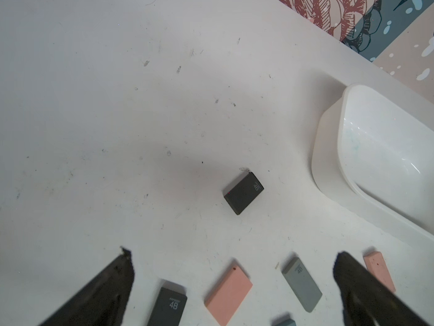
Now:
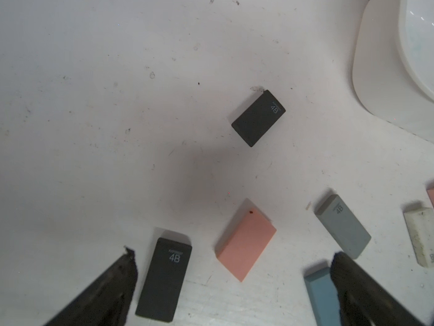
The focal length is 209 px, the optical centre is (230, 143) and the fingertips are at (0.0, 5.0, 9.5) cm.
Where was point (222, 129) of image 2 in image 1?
[217, 199]
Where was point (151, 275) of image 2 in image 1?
[153, 319]
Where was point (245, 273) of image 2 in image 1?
[227, 320]
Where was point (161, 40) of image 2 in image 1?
[178, 127]
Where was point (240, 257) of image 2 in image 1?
[224, 307]
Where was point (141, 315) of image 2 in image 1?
out of view
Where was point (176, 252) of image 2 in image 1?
[175, 300]
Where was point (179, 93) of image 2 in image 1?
[187, 168]
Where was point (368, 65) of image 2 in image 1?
[320, 162]
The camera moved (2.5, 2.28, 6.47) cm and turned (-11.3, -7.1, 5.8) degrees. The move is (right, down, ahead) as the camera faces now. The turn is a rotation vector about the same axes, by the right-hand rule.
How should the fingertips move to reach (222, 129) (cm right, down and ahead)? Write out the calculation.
Match in image 1: (217, 199)
Lens distortion: small, but non-square pixels can throw off triangulation
Depth: about 17.9 cm
Right of the camera = (x - centre x) * depth / focal length = (222 - 230) * 17.9 / 209 = -0.7 cm
Down from the camera = (y - centre y) * depth / focal length = (129 - 143) * 17.9 / 209 = -1.2 cm
From the fingertips = (right, down, depth) - fingertips = (-0.7, -1.2, 17.9) - (0.0, 5.0, 9.5) = (-0.7, -6.2, 8.4) cm
Between the fingers? no
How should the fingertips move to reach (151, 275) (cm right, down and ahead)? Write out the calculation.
Match in image 1: (153, 319)
Lens distortion: small
With the camera's turn undone = (153, 319) rotated by (11.3, 7.1, -5.8) degrees = (202, 258)
Parallax in x = 202 - 151 = 51 px
Pixels from centre = 202 - 230 = -28 px
Depth = (focal length * move right - pixels from centre * move ahead) / parallax = (209 * 2.5 - (-28) * 6.47) / 51 = (522.5 - (-181.16)) / 51 = 703.66 / 51 = 13.8 cm
Right of the camera: about -5.3 cm
Down from the camera: about 8.1 cm
From the fingertips = (right, down, depth) - fingertips = (-5.3, 8.1, 13.8) - (0.0, 5.0, 9.5) = (-5.3, 3.1, 4.3) cm
Between the fingers? no
